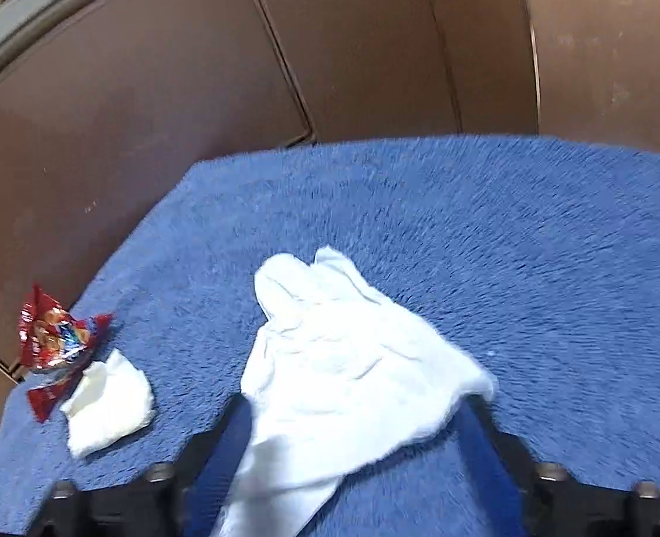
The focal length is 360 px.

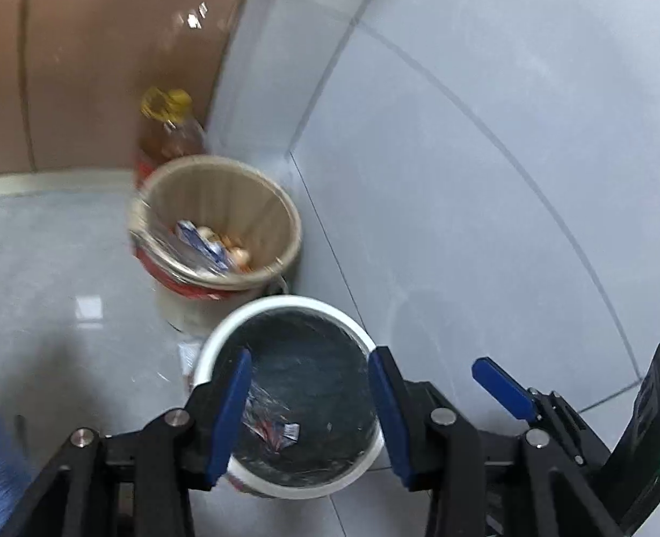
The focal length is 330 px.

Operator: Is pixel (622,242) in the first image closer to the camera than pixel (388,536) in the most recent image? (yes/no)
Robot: Yes
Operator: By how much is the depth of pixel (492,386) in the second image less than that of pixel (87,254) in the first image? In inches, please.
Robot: 7.1 inches
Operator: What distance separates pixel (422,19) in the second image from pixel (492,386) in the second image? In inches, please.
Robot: 16.0 inches
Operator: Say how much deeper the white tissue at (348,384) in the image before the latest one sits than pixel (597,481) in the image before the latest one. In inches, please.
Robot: 2.1 inches
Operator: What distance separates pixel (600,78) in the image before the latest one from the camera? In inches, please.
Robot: 20.3 inches
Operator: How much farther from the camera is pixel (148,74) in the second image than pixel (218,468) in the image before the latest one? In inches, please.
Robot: 17.0 inches
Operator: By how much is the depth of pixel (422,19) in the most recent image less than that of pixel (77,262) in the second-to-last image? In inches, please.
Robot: 2.2 inches
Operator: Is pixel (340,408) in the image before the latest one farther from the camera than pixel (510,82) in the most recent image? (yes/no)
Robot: No
